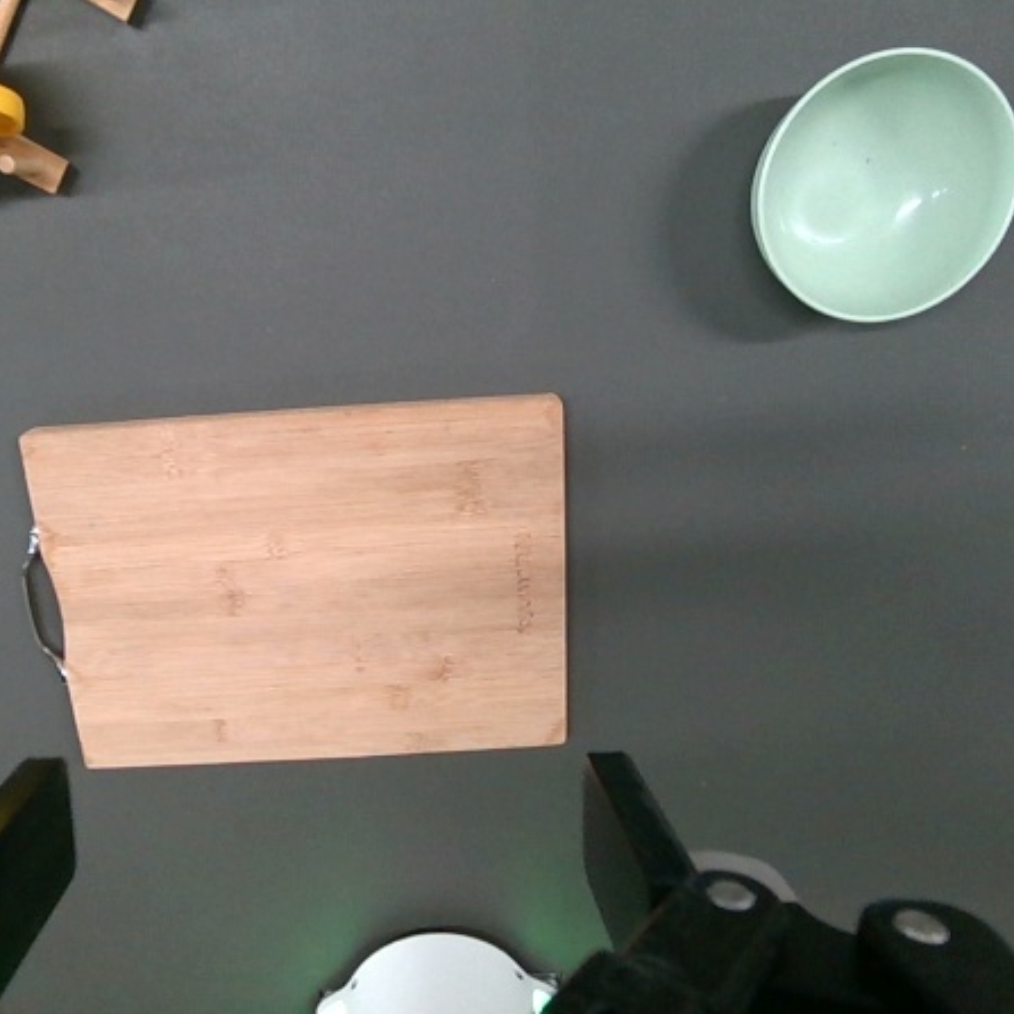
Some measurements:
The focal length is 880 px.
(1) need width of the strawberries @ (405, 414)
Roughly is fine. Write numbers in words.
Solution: not visible
